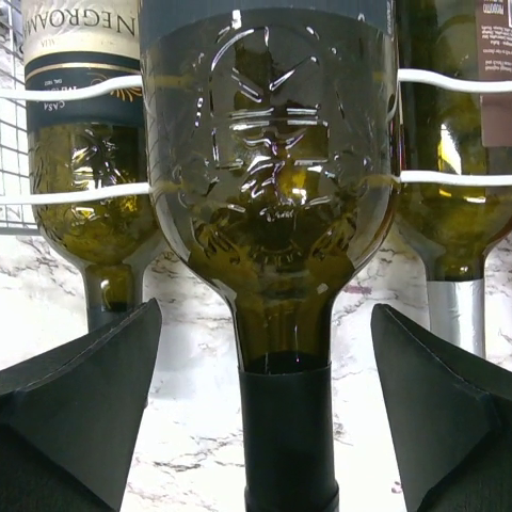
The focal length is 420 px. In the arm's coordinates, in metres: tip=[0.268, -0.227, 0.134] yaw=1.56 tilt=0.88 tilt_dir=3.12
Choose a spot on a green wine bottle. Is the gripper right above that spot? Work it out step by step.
Green wine bottle: at (454, 132)
Going straight down, the gripper lands at: (265, 314)
Error right in the image ≈ 0.084 m
Error up in the image ≈ 0.077 m
Image right, in the arm's axes = (cos(yaw), sin(yaw)) = (cos(1.56), sin(1.56)) = (0.011, 1.000)
Image up, in the arm's axes = (-sin(yaw), cos(yaw)) = (-1.000, 0.011)
Move = error right × image right + error up × image up = 0.084 × (0.011, 1.000) + 0.077 × (-1.000, 0.011) = (-0.076, 0.085) m
Goal = tip + move = (0.268, -0.227) + (-0.076, 0.085) = (0.192, -0.142) m
Length of the move = √((-0.076)² + 0.085²) = 0.114 m
Lined up (within 0.02 m)? 0.114 ≥ 0.02, so no
